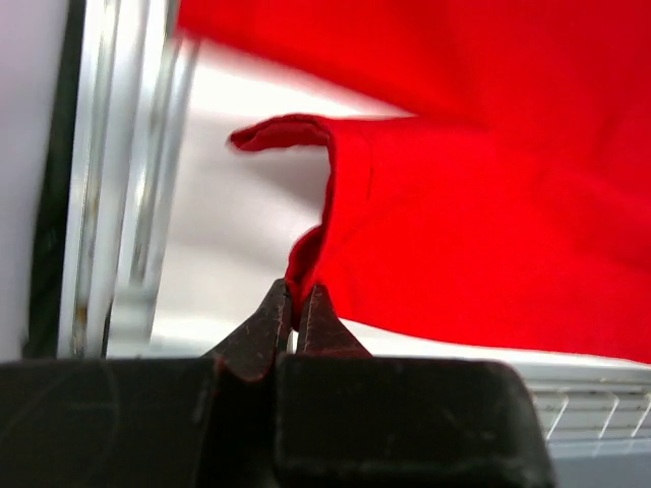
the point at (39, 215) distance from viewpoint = 25.2 cm
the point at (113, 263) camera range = 28.1 cm
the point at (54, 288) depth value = 27.4 cm
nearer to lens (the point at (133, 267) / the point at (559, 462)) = The point at (133, 267)
